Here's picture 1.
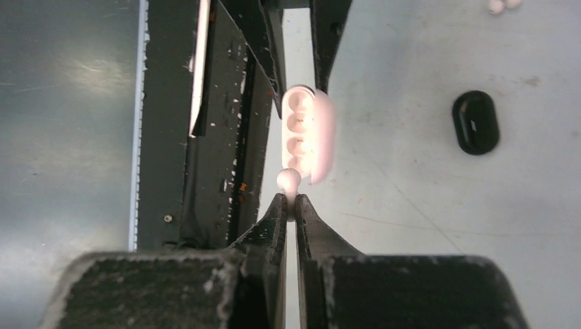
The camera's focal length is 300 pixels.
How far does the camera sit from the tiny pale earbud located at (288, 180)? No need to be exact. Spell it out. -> fifteen centimetres
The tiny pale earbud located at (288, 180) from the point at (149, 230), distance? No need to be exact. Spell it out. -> twenty-nine centimetres
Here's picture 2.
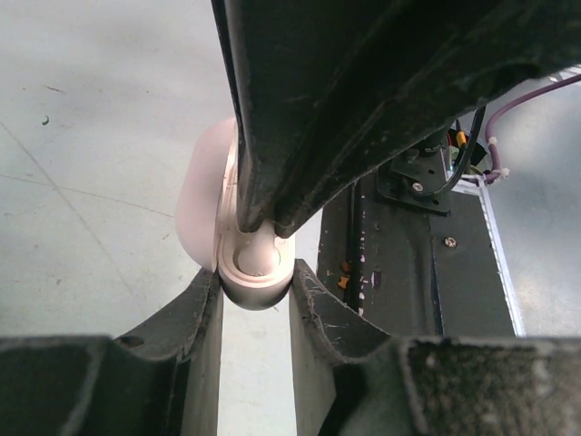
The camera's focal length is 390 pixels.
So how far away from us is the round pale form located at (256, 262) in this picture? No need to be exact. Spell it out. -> twelve centimetres
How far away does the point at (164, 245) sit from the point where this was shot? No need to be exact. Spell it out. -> twenty-eight centimetres
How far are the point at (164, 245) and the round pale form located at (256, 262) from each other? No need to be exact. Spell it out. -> eighteen centimetres
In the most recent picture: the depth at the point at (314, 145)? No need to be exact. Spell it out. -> seven centimetres
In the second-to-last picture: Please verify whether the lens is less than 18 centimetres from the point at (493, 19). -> no
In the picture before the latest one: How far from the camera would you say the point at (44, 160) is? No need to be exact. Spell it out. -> thirty-seven centimetres
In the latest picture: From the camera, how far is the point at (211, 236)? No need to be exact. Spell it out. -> eleven centimetres
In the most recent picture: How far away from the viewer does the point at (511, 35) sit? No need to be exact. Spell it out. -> four centimetres
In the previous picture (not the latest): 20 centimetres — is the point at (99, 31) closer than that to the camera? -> no
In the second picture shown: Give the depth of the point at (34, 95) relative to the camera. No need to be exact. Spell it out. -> thirty-four centimetres
